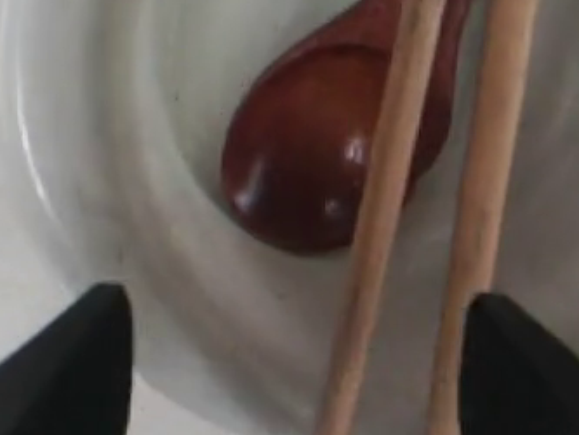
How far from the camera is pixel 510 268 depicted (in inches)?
6.88

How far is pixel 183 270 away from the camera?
0.528 ft

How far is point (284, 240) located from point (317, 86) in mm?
34

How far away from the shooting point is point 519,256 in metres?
0.175

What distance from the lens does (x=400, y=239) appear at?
0.612ft

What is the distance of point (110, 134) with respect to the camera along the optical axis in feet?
0.509

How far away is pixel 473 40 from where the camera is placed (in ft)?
0.572

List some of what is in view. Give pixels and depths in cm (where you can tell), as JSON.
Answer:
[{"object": "chopsticks", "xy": [496, 101]}, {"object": "brown spoon", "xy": [322, 145], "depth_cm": 16.2}]

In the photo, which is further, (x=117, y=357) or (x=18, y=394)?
(x=117, y=357)

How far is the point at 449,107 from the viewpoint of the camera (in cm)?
16.1

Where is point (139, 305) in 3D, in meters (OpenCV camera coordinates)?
(-0.025, 0.015, 0.146)

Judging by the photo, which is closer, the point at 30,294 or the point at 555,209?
the point at 555,209

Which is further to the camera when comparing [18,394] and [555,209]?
[555,209]

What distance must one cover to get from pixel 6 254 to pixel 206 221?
52 mm

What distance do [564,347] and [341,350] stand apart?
51 millimetres

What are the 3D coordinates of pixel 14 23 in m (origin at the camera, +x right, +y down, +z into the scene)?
(-0.042, -0.029, 0.127)

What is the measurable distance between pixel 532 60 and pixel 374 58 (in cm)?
4.1

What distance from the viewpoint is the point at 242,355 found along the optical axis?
0.155m
